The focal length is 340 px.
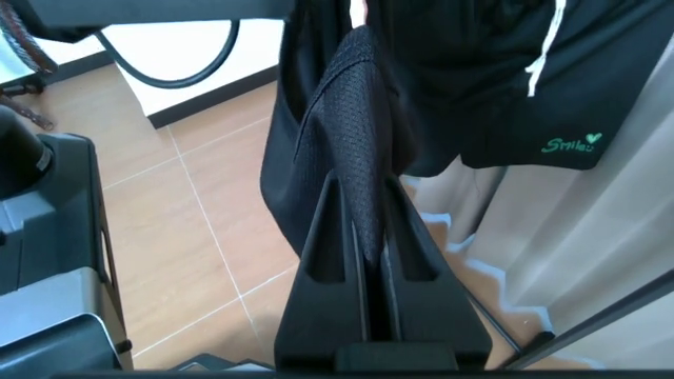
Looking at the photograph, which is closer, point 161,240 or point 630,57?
point 630,57

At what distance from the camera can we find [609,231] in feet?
2.455

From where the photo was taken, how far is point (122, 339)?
1.029 ft

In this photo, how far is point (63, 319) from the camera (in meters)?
0.288

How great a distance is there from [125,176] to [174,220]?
1.234ft

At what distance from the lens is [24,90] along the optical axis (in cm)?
184.5

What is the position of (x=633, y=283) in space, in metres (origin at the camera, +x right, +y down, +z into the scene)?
(0.643, 0.203, 0.710)

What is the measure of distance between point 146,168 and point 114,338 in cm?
140.3

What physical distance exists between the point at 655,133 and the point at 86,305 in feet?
2.659

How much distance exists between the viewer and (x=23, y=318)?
288 mm

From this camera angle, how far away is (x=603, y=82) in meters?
0.537

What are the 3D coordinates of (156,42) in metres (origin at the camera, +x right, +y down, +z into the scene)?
(-0.777, -0.646, 1.480)

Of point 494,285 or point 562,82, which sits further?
point 494,285

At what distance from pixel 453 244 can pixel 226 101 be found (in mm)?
1326

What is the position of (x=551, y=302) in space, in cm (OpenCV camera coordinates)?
(68.1, 35.4, 104.0)

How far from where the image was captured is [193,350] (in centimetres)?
105.2

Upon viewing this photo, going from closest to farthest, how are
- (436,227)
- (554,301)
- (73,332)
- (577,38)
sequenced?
(73,332)
(577,38)
(554,301)
(436,227)

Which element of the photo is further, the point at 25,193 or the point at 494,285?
the point at 494,285

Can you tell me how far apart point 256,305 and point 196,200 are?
540mm

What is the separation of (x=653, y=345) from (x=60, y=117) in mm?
2542

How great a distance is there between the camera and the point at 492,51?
1.642 feet

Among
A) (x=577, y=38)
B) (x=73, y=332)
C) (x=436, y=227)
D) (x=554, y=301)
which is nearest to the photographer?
(x=73, y=332)

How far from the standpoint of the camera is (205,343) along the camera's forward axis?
1.063 metres
